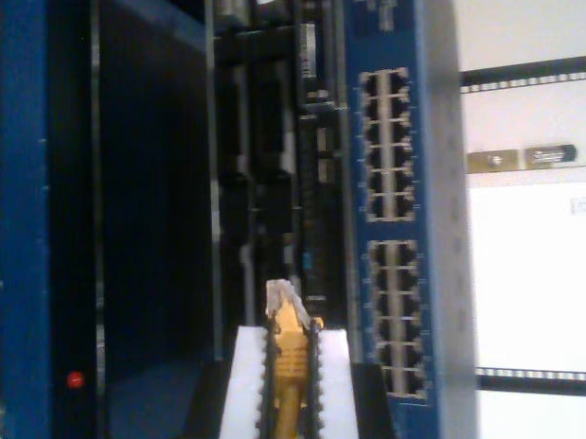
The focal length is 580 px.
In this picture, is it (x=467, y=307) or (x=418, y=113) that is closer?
(x=418, y=113)

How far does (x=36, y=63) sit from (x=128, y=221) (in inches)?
5.07

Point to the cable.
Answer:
(290, 360)

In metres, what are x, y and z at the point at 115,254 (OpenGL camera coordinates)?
(-0.131, -0.025, -0.427)

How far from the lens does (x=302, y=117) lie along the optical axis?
338 mm

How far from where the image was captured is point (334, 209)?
331mm

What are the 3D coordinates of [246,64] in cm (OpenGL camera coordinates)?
(-2.8, 9.4, -35.0)

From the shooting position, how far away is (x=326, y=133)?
334mm

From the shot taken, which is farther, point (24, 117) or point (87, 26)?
point (87, 26)

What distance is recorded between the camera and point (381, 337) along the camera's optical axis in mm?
329

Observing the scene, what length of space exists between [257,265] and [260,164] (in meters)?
0.060

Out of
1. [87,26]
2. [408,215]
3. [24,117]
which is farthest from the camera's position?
[87,26]

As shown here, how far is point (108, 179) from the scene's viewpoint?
424 millimetres

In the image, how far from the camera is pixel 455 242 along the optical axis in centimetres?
40.8

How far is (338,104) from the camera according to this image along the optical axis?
0.331 metres

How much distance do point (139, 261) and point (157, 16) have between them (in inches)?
8.39

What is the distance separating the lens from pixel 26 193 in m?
0.370

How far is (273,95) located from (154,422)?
296 millimetres

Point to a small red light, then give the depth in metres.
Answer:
[75,378], 0.395 metres
